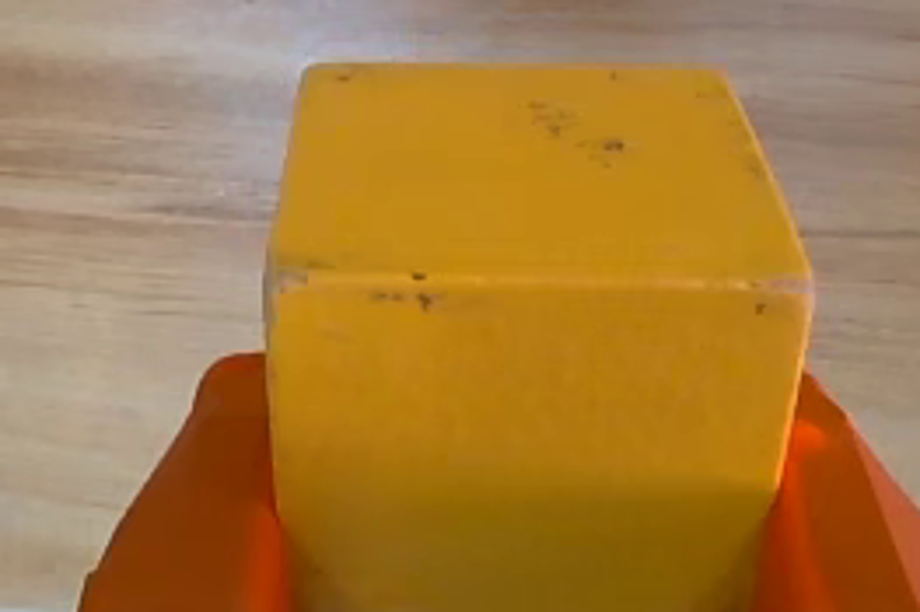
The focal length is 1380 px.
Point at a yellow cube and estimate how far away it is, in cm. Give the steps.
Position in the image: (536, 267)
Opposite edges: (271, 358), (802, 358)
Size in the image = 802 − 271 = 531 px
Real size ≈ 4.3 cm
Distance from the camera = focal length × real size ÷ size in the image = 1380 × 4.3 ÷ 531 = 11.2 cm
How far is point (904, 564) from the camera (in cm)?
10.7
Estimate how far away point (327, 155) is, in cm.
12.0
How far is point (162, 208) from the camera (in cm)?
26.1
